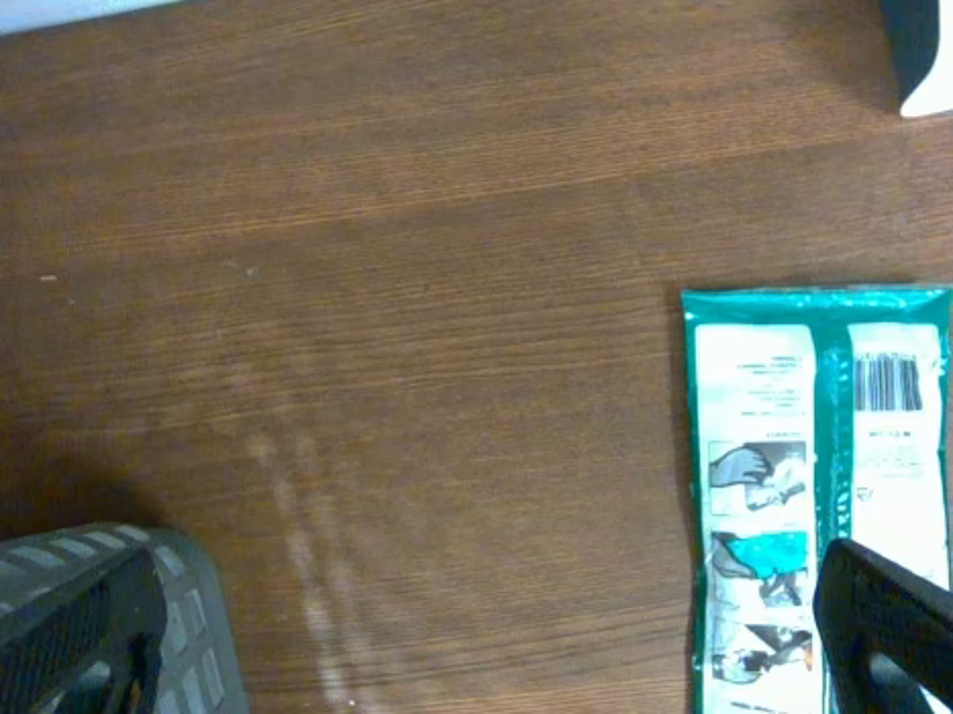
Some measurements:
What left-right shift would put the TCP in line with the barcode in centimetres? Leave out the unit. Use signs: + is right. 21
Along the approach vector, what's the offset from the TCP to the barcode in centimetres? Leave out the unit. 24
